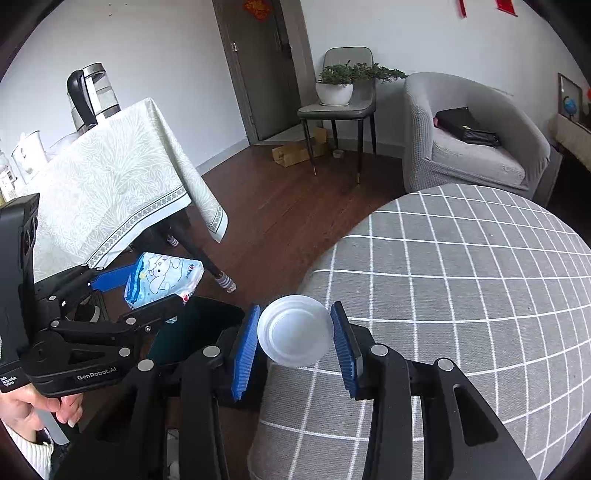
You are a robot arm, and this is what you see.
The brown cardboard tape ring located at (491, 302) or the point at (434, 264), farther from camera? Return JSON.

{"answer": null}

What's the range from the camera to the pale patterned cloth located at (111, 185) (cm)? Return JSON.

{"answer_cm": 35.4}

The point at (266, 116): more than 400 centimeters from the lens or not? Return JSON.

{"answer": false}

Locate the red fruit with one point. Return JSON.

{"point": null}

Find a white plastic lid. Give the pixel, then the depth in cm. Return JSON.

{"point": [294, 336], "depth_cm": 11.9}

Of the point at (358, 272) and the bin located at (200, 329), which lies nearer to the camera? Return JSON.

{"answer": "point at (358, 272)"}

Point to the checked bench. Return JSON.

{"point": [462, 295]}

